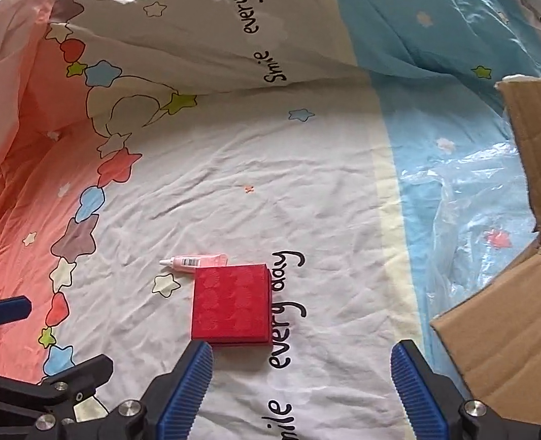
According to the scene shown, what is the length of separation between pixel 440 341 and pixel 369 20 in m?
0.419

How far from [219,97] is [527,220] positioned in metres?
0.474

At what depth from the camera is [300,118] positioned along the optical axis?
41.9 cm

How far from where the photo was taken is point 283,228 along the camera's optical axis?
0.330 meters

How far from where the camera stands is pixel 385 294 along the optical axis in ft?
0.896

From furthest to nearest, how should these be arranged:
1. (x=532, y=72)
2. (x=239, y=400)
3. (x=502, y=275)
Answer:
(x=532, y=72)
(x=239, y=400)
(x=502, y=275)

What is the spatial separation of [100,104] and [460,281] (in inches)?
24.11

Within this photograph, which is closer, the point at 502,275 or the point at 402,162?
the point at 502,275

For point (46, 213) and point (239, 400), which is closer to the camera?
point (239, 400)

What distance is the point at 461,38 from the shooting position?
1.109 feet

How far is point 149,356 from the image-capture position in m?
0.279

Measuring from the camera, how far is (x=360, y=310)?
27.0cm

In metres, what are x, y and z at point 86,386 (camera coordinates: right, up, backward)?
(-0.101, -0.083, -0.127)

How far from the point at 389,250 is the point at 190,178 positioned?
0.839 ft

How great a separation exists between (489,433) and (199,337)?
236 millimetres

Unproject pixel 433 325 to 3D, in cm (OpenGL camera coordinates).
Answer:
(6.2, -3.9, -10.3)

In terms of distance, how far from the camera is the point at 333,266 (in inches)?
11.74

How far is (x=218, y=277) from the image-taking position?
0.276 metres

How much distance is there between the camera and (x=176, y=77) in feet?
1.452

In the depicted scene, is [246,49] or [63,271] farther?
[246,49]

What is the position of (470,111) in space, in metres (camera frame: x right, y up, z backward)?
(0.292, 0.176, -0.379)

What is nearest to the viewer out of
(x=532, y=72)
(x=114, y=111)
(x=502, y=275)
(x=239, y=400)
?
(x=502, y=275)

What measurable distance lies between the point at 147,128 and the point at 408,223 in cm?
42.0
